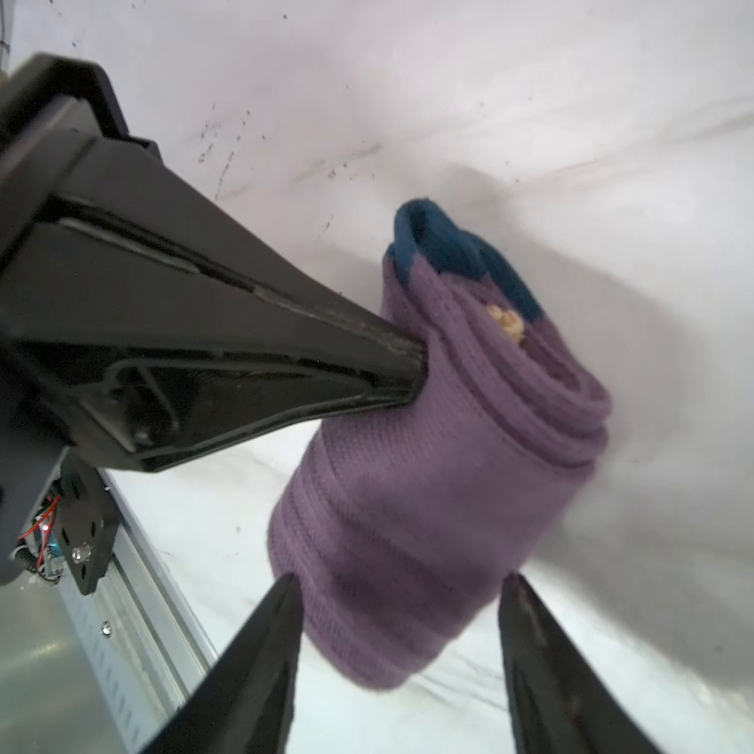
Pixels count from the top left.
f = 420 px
What is the remaining forward travel for the fingers to reach the purple fabric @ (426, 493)? -> 10 millimetres from the fingertips.
How do I reposition the tool tip sideways and up or down so it's aimed at the purple fabric? -> 8 millimetres to the right and 19 millimetres up in the gripper's frame.
